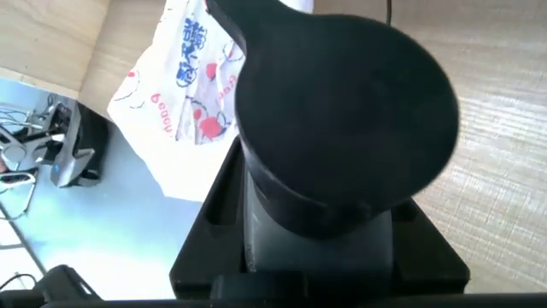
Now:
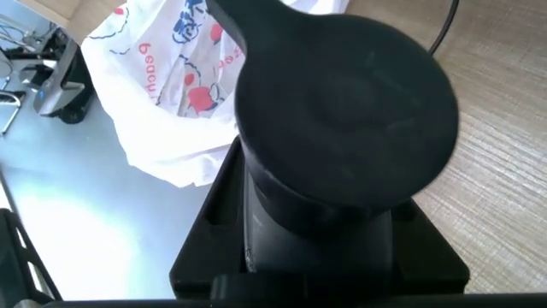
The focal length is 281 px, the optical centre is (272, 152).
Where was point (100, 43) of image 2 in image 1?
[122, 103]
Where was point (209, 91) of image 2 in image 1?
[217, 119]
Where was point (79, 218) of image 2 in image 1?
[113, 274]
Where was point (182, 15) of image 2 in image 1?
[181, 64]
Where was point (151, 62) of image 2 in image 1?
[164, 108]
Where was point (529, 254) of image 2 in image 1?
[491, 176]
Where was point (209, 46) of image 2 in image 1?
[208, 83]
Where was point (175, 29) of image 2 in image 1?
[178, 77]
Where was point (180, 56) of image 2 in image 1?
[186, 97]
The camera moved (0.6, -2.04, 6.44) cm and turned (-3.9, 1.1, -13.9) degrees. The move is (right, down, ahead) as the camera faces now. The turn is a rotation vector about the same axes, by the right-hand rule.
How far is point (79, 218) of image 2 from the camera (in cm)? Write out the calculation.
Same point in image 1: (113, 274)
Lens distortion: small
Without the rotation = (113, 274) rotated by (3.9, -1.1, 13.9) degrees = (87, 212)
Parallax in x = 87 - 79 = 8 px, too small to triangulate
Depth ≈ 162.0 cm
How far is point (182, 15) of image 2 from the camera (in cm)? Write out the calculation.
Same point in image 1: (181, 64)
Lens distortion: small
Without the rotation = (181, 64) rotated by (3.9, -1.1, 13.9) degrees = (200, 21)
Parallax in x = 200 - 182 = 18 px
Pixels from centre = 200 - 272 = -72 px
Depth = (focal length * move right - pixels from centre * move ahead) / parallax = (281 * 0.6 - (-72) * 6.44) / 18 = (168.6 - (-463.68)) / 18 = 632.28 / 18 = 35.1 cm
